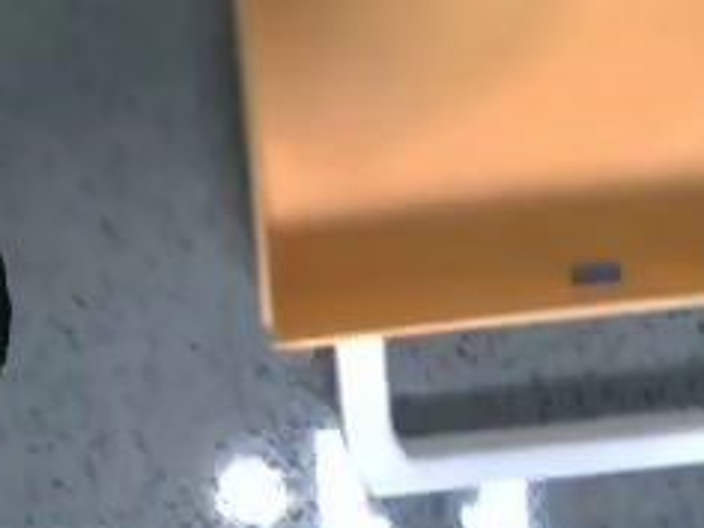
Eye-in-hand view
Estimate how far the drawer @ (553, 4) lies from the spot at (326, 293) in the physical scene. Roughly is fine.
Just about 5 inches.

Estimate how far the spot at (538, 174) lies from the spot at (16, 240) in the physical scene. Roughly is fine.
Just about 7 inches.

Estimate how far the spot at (410, 79) lies from the spot at (565, 132) in the physical scene. Roughly is fine.
Just about 2 inches.

Give me the range from the camera to the spot at (565, 132). Roughly is fine.
12 inches from the camera.

How far is the spot at (16, 240) from where the picture was taken? Roughly is fine.
12 inches.

What distance separates the drawer @ (553, 4) from the camera? Roughly is fine.
I'd say 12 inches.

How much distance separates the camera from the spot at (195, 132)? Roughly is fine.
About 12 inches.

